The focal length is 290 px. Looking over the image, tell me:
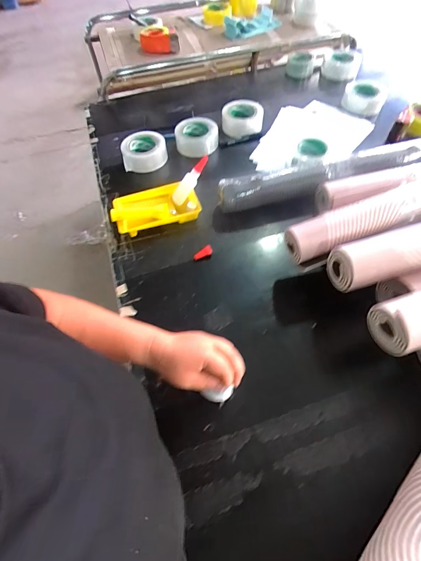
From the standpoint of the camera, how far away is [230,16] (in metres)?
1.36

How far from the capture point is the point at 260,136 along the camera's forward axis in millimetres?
926

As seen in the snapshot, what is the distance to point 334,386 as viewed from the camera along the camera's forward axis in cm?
51.6

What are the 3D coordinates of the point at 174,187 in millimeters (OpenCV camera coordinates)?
(-92, -239, 754)

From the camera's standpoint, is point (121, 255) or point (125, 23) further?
point (125, 23)

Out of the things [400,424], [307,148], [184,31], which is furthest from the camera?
[184,31]

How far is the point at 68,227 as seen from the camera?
2.05 meters

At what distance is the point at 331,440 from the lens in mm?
480

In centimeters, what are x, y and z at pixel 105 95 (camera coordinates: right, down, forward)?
(-38.0, -67.0, 106.1)

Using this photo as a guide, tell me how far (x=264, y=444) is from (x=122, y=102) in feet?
3.96

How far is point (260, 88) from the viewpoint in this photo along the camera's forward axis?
1.22m

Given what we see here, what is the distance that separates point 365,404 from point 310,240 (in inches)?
11.75

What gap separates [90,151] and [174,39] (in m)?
1.36

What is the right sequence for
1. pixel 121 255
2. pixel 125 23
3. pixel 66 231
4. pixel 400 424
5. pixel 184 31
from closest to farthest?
pixel 400 424
pixel 121 255
pixel 125 23
pixel 184 31
pixel 66 231

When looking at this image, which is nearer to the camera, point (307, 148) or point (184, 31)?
point (307, 148)

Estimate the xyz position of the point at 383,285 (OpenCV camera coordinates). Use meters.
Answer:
(0.316, 0.010, 0.536)

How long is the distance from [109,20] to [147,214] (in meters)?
1.23

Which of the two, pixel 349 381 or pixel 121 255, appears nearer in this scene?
pixel 349 381

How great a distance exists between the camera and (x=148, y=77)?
3.600ft

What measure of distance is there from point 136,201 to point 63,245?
1471 mm

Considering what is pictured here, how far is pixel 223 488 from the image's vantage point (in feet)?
1.46

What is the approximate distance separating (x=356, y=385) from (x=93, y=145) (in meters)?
0.97

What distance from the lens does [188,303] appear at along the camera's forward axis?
0.62 meters
